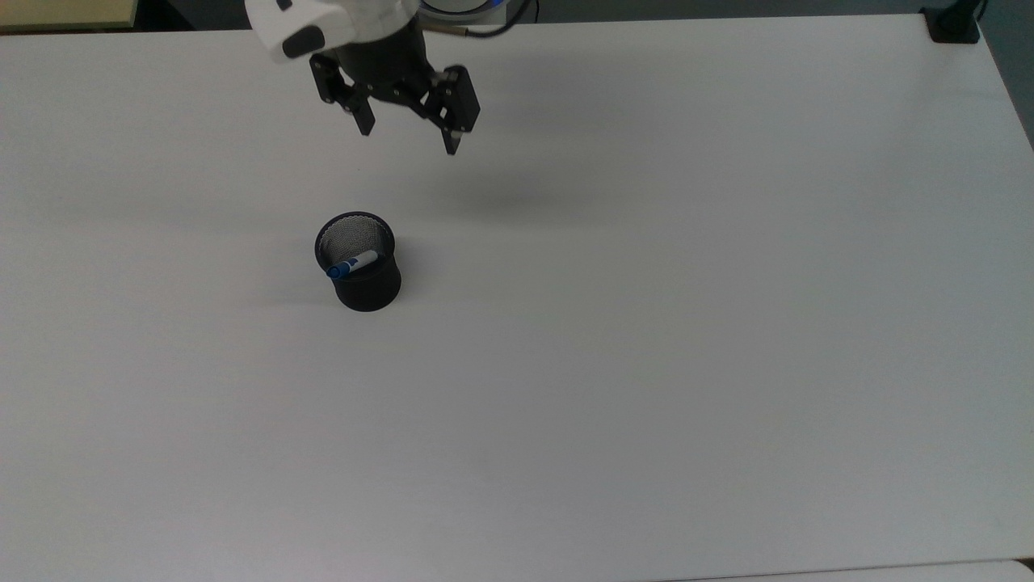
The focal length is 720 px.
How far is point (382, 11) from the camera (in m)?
0.530
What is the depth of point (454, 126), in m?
0.668
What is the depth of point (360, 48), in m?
0.562
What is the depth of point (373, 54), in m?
0.570
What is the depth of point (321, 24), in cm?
52.6
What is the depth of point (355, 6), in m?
0.518
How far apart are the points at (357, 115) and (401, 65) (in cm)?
12.3
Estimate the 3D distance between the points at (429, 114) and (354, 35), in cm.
11.8
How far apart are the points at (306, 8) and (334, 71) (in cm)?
13.3
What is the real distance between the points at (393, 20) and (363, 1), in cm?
3.2
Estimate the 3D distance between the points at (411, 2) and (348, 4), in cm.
5.5
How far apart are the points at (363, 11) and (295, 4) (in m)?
0.049
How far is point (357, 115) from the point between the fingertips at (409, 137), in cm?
5.5
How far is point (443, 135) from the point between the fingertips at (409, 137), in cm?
5.6
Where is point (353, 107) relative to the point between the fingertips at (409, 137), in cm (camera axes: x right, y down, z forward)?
-4.8, -2.0, -3.7
